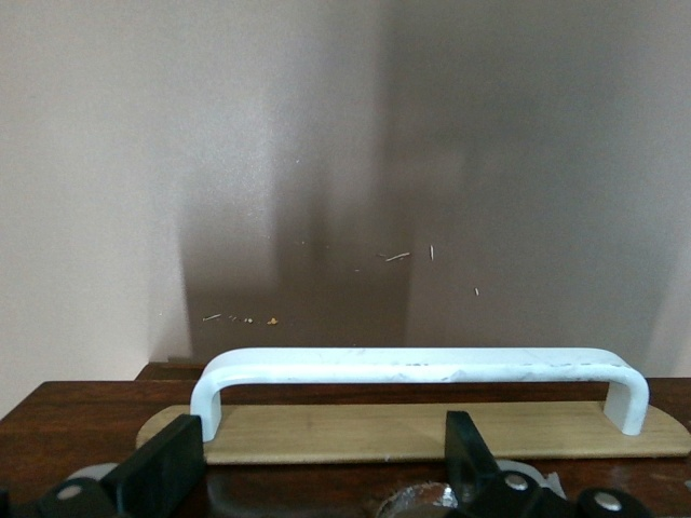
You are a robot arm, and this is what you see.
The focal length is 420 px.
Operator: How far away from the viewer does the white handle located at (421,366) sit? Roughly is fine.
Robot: About 15 centimetres
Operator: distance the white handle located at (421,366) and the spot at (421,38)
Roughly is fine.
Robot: About 20 centimetres
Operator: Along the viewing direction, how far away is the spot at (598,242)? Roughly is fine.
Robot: About 30 centimetres
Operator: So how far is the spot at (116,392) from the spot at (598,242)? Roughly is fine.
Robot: About 32 centimetres
